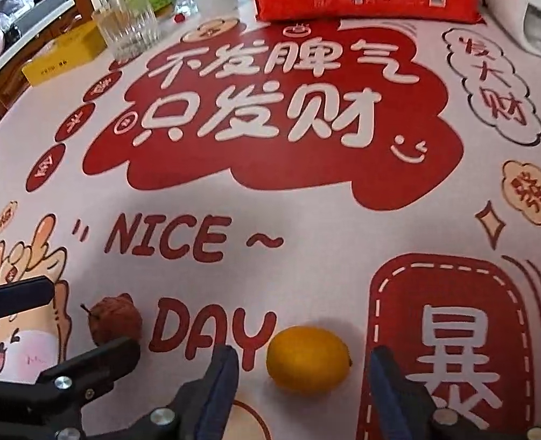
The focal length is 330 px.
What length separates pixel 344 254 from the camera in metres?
0.175

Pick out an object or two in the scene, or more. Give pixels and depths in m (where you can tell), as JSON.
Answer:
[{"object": "small orange", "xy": [308, 358], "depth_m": 0.124}, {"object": "glass", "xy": [126, 28]}, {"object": "red fruit", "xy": [116, 320], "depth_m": 0.153}]

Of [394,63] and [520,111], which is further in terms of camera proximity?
[394,63]

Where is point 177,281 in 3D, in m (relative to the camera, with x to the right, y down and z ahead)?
(-0.054, 0.035, 0.184)

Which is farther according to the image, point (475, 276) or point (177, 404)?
point (475, 276)

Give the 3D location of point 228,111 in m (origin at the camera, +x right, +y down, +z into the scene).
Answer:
(-0.036, -0.091, 0.264)

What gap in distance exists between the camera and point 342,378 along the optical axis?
0.126 meters

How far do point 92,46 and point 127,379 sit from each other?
512 mm

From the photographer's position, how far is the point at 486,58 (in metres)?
0.272

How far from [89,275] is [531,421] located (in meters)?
0.282

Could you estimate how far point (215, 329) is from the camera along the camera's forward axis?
0.164 metres

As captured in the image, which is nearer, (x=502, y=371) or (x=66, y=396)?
(x=66, y=396)

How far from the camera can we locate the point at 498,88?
0.240 metres

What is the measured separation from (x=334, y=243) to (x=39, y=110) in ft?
1.577

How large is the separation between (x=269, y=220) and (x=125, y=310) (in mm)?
97

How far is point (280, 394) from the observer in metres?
0.140

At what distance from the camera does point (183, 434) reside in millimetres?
67

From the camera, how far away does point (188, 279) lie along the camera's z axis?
0.184 meters
